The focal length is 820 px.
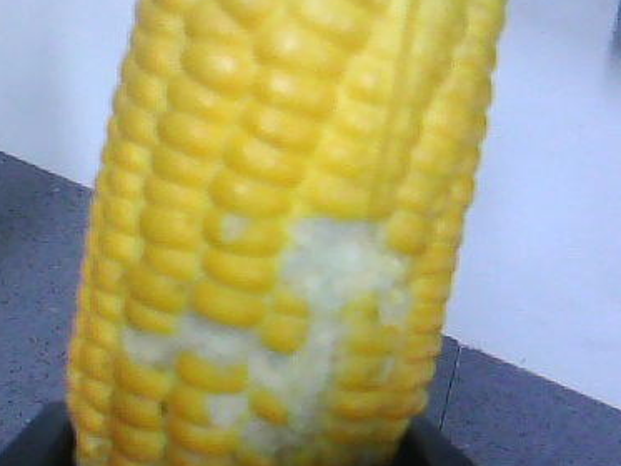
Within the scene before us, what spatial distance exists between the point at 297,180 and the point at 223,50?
15mm

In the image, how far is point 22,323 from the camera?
524 mm

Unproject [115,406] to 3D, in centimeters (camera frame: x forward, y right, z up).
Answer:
(9.5, -2.3, -2.1)

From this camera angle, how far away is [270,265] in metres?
0.088

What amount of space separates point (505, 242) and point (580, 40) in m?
0.145

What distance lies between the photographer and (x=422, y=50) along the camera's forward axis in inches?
3.42

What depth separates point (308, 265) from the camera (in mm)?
89

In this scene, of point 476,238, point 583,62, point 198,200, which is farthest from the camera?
point 476,238

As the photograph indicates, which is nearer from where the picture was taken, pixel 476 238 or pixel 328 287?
pixel 328 287

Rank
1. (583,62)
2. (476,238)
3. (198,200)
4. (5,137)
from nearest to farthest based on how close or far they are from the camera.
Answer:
(198,200)
(583,62)
(476,238)
(5,137)

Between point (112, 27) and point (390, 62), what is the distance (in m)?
0.482

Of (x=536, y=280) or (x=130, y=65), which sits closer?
(x=130, y=65)

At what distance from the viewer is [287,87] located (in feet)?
0.277

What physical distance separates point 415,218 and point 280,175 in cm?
1.7

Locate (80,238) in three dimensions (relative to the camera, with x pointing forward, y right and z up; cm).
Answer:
(59.2, -16.8, -0.4)

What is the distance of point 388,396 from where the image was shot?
9.8cm

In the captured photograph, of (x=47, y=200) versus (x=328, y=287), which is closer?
(x=328, y=287)

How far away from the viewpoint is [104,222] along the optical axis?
94mm

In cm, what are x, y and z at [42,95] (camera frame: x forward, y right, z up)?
(58.5, -19.4, 10.0)

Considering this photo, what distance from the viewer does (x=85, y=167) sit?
619 millimetres

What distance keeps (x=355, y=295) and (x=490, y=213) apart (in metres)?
0.464

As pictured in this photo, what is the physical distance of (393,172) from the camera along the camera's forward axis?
0.294 ft

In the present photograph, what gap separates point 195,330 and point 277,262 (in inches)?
0.48
